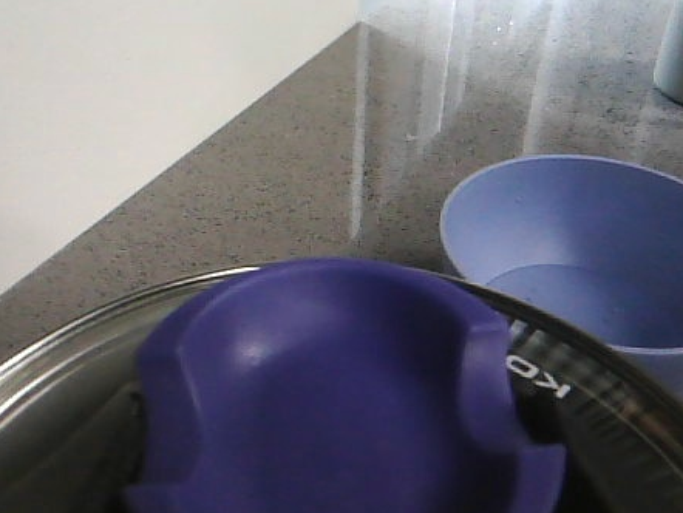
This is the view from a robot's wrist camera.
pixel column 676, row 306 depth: 41.1 centimetres
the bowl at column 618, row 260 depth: 43.1 centimetres
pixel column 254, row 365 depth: 11.2 centimetres
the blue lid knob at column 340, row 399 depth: 10.9 centimetres
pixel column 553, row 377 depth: 17.3 centimetres
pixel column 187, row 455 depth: 9.7 centimetres
